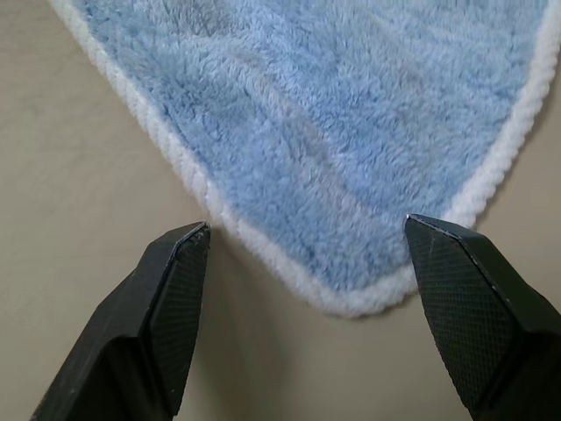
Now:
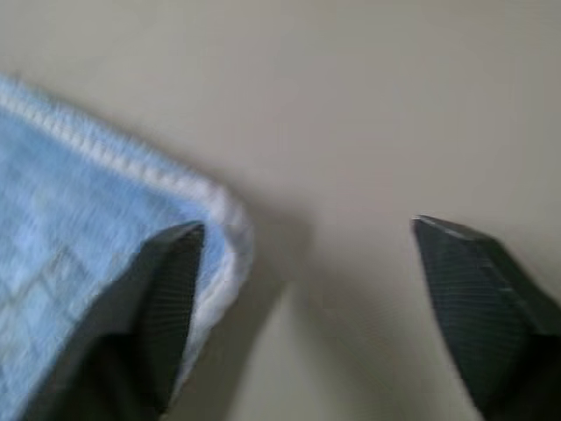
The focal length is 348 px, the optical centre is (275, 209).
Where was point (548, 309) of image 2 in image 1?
on the gripper
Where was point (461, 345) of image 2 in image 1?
on the gripper
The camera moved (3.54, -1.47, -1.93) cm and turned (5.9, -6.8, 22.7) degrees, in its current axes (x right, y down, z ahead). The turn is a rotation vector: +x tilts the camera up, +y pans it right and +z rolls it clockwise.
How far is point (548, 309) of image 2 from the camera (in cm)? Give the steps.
In image 1: it moves with the camera, so can't triangulate
Depth ≈ 6.0 cm
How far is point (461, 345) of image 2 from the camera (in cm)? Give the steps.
In image 1: it moves with the camera, so can't triangulate
Depth ≈ 7.5 cm
